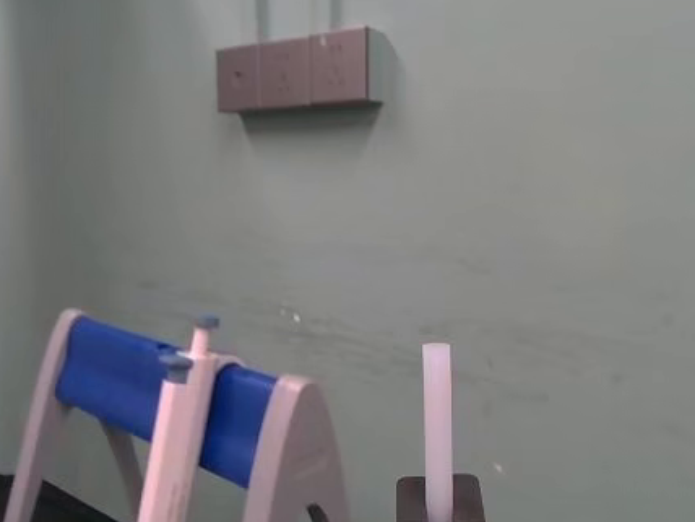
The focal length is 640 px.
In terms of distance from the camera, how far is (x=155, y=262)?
1103 millimetres

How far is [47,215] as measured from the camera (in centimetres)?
129.9

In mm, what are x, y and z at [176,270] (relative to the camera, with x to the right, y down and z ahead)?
(-278, 16, 1071)

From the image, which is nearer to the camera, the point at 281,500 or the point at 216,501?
the point at 281,500

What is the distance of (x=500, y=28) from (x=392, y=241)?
0.28 m

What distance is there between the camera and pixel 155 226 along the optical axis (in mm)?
1094

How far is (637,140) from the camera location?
0.61 meters

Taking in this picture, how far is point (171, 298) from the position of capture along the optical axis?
1.08 meters

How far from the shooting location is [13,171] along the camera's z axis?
136.7 cm

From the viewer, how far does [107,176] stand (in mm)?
1164

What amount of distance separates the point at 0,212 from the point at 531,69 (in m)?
1.20

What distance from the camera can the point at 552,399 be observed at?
68.9cm

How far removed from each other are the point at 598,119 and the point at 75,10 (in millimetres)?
971

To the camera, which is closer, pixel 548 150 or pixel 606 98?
pixel 606 98

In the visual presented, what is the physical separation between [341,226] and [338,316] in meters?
0.12

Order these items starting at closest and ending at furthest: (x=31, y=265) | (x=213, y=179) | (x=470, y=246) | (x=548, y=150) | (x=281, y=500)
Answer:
(x=281, y=500) → (x=548, y=150) → (x=470, y=246) → (x=213, y=179) → (x=31, y=265)

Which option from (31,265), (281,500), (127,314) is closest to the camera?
(281,500)

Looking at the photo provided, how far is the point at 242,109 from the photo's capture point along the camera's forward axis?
0.90 meters

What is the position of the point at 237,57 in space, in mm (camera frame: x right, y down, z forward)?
(-149, -279, 891)

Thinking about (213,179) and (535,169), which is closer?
(535,169)

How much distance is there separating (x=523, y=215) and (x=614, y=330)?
0.513 ft

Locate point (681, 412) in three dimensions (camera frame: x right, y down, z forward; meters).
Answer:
(0.331, 0.150, 0.607)

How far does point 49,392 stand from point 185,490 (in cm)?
20.5
